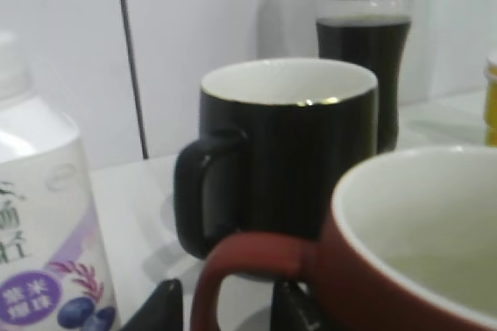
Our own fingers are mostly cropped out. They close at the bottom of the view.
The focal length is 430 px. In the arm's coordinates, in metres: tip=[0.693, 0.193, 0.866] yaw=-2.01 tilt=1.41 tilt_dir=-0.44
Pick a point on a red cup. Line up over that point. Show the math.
Red cup: pixel (410, 289)
Where the gripper would land: (226, 321)
Gap right in the picture ≈ 0.036 m
Gap up in the picture ≈ -0.025 m (measured parallel to the ground, though from here the point appears above the landing spot)
Picture right, in the arm's axes = (cos(yaw), sin(yaw)) = (cos(-2.01), sin(-2.01)) = (-0.425, -0.905)
Picture up, in the arm's axes = (-sin(yaw), cos(yaw)) = (0.905, -0.425)
Move = gap right × picture right + gap up × picture up = 0.036 × (-0.425, -0.905) + (-0.025) × (0.905, -0.425) = (-0.038, -0.022) m
New position = tip + move = (0.693, 0.193) + (-0.038, -0.022) = (0.655, 0.171) m
Distance to move = √((-0.038)² + (-0.022)²) = 0.044 m
Lined up before the move (within 0.02 m)? 0.044 ≥ 0.02, so no
